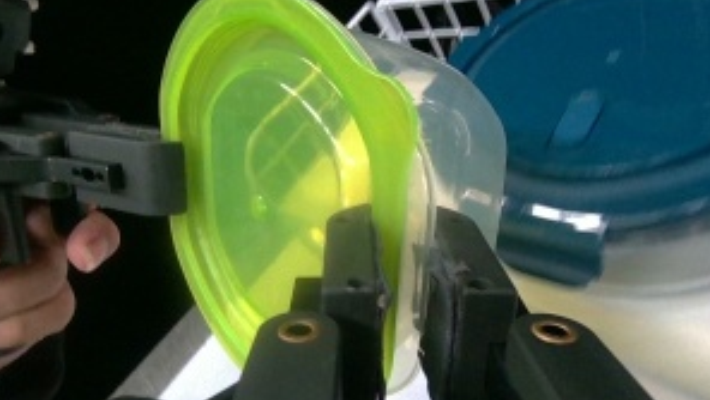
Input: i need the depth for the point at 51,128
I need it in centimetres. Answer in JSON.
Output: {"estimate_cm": 19.0}
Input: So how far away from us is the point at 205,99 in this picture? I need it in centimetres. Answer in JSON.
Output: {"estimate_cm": 16.1}
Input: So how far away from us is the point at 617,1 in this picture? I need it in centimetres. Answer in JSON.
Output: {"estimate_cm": 22.4}
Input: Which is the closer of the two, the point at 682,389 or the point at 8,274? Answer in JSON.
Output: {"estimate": "point at 8,274"}
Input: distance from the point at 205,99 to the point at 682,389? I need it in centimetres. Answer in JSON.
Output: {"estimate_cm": 34.4}
